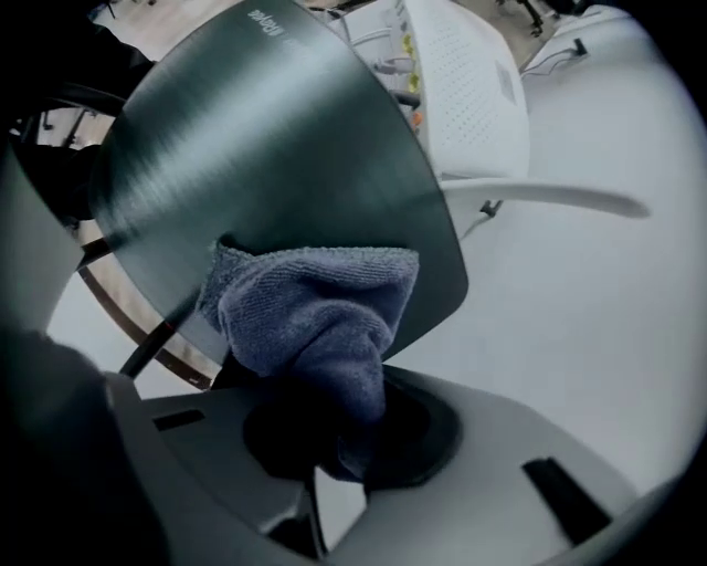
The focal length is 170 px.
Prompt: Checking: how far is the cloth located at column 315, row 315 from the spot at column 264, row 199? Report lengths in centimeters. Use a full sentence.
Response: The distance of the cloth located at column 315, row 315 from the spot at column 264, row 199 is about 6.2 centimeters.

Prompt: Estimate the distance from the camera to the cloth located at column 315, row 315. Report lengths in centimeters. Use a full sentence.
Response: The photo places the cloth located at column 315, row 315 at a depth of 8.9 centimeters.

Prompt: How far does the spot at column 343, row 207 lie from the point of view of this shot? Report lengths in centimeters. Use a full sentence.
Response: Along the camera's viewing axis, the spot at column 343, row 207 is 6.9 centimeters out.

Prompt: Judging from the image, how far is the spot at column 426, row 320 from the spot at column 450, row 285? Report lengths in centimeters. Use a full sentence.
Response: As the crow flies, the spot at column 426, row 320 to the spot at column 450, row 285 is 2.8 centimeters.

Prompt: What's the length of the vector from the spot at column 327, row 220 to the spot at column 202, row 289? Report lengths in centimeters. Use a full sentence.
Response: The distance from the spot at column 327, row 220 to the spot at column 202, row 289 is 8.9 centimeters.

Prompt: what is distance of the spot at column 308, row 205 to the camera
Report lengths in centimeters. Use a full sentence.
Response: The camera is separated from the spot at column 308, row 205 by 6.6 centimeters.

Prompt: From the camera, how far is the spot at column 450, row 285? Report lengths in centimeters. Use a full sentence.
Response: The distance from the camera to the spot at column 450, row 285 comes out to 10.1 centimeters.

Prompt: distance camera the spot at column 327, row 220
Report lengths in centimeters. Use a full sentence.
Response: The camera is separated from the spot at column 327, row 220 by 7.0 centimeters.

